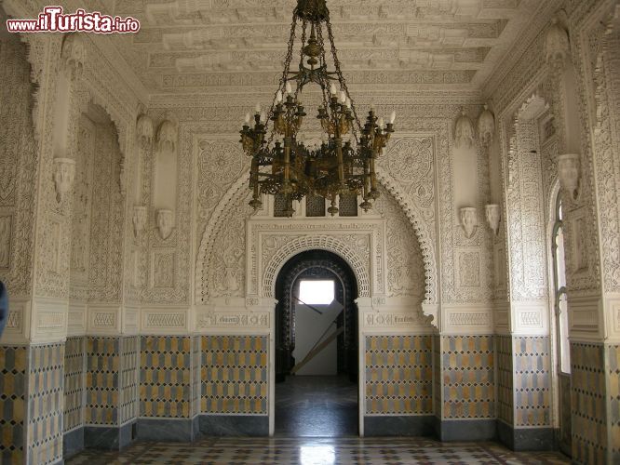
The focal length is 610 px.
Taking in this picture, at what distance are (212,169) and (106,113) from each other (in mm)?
1334

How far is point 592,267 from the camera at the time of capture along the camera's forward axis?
164 inches

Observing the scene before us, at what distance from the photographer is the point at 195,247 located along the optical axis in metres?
6.62

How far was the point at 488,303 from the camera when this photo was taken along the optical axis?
253 inches

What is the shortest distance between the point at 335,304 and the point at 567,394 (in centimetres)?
754

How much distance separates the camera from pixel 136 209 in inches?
252

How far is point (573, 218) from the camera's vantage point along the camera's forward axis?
14.7ft

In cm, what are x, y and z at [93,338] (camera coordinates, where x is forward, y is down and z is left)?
(611, 106, 215)

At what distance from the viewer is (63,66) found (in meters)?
4.65

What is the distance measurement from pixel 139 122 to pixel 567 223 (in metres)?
4.36

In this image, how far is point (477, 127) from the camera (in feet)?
21.5

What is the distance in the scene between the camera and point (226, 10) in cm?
521

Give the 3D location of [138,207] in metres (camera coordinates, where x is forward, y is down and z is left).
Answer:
(6.41, -0.26, 1.79)

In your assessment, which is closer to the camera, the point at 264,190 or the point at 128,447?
the point at 264,190

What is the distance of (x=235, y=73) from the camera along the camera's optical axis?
6520 millimetres

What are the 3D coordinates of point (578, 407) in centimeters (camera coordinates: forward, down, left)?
(437, 125, -191)

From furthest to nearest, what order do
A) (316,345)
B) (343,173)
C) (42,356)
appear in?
(316,345)
(42,356)
(343,173)

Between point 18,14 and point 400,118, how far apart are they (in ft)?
13.1

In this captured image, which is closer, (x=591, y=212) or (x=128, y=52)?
(x=591, y=212)

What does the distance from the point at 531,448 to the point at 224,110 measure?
469 cm

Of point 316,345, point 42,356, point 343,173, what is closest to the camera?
point 343,173

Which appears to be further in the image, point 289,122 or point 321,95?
point 321,95

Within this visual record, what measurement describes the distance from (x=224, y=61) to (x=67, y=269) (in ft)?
8.76
